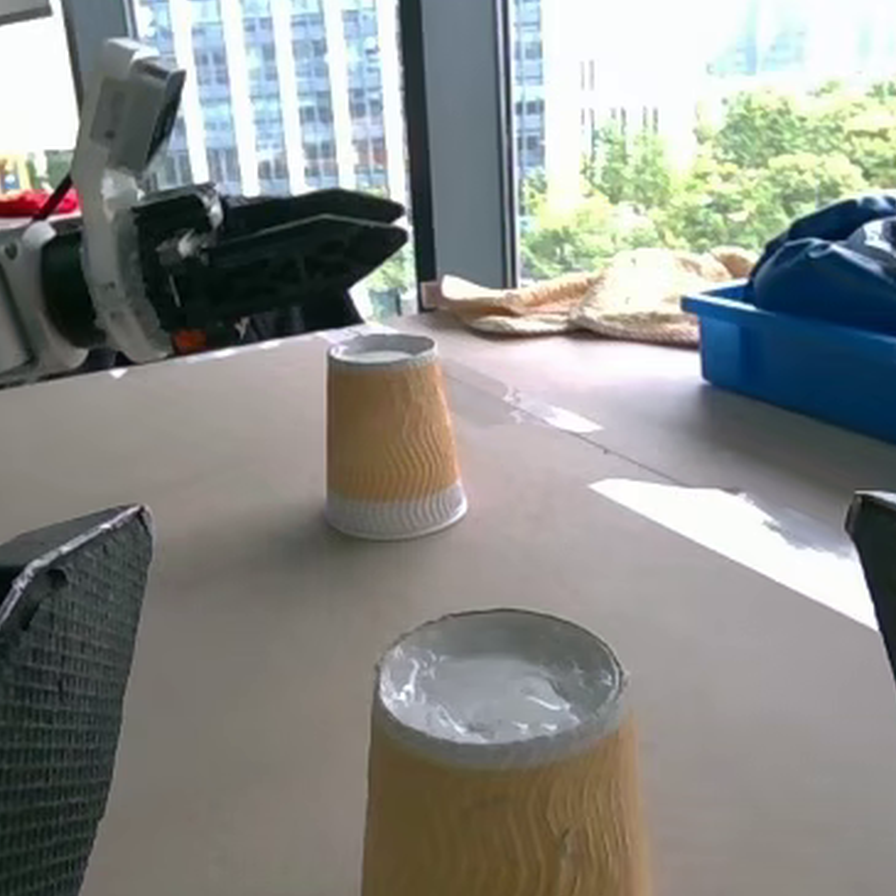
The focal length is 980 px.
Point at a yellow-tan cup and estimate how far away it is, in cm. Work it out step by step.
Pixel: (506, 872)
Endpoints: (369, 811), (639, 811)
Apparent size = 639 - 369 = 270 px
True size ≈ 5.6 cm
Distance from the camera = focal length · true size / apparent size = 980 · 5.6 / 270 = 20.3 cm
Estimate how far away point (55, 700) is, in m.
0.076
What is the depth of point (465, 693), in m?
0.201
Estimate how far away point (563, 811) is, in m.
0.187
